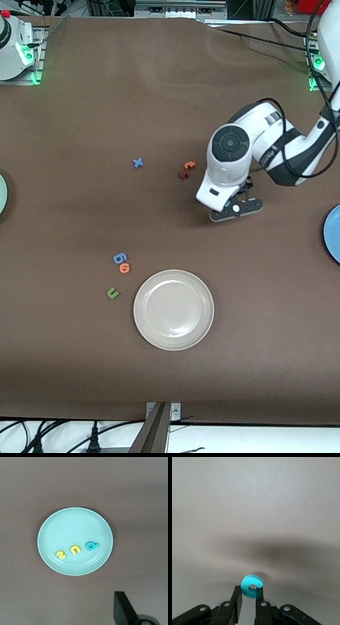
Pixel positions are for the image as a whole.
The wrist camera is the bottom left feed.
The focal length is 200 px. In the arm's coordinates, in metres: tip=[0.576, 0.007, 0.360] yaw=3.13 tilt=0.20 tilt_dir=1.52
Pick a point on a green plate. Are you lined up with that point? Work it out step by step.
Green plate: at (59, 528)
Where the gripper would land: (66, 502)
Gap right in the picture: about -0.019 m
Gap up in the picture: about -0.069 m
Picture right, in the arm's axes = (cos(yaw), sin(yaw)) = (cos(3.13), sin(3.13)) = (-1.000, 0.012)
Picture up, in the arm's axes = (-sin(yaw), cos(yaw)) = (-0.012, -1.000)
Move = gap right * picture right + gap up * picture up = -0.019 * (-1.000, 0.012) + (-0.069) * (-0.012, -1.000) = (0.020, 0.069) m
Target = tip + move = (0.576, 0.007) + (0.020, 0.069) = (0.596, 0.076) m
Length of the move = sqrt(0.020^2 + 0.069^2) = 0.072 m
Lined up (within 0.02 m)? 0.072 >= 0.02, so no
